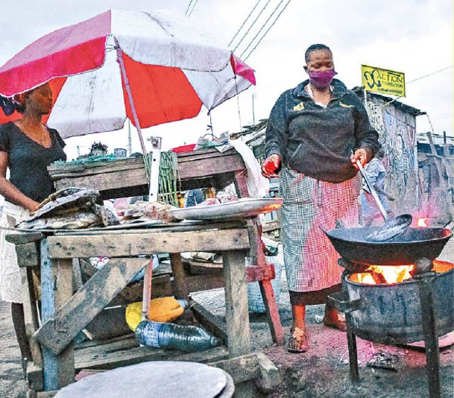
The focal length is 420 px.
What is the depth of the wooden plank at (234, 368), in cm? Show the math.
Endpoints: (208, 364), (256, 354)
Actual span ~ 25.2 cm
Span in the image = sqrt((256 - 208)**2 + (364 - 354)**2) = 49 px
Distance from the camera = focal length * actual span / span in the image = 420 * 25.2 / 49 = 216.0 cm
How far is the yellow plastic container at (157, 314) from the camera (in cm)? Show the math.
Endpoints: (125, 319), (187, 302)
Actual span ~ 44.4 cm
Span in the image = sqrt((187 - 125)**2 + (319 - 302)**2) = 64 px
Distance from the camera = focal length * actual span / span in the image = 420 * 44.4 / 64 = 291.4 cm
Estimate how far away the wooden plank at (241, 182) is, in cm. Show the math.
Endpoints: (239, 170), (242, 197)
Actual span ~ 24.6 cm
Span in the image = sqrt((242 - 239)**2 + (197 - 170)**2) = 27 px
Distance from the camera = focal length * actual span / span in the image = 420 * 24.6 / 27 = 382.7 cm
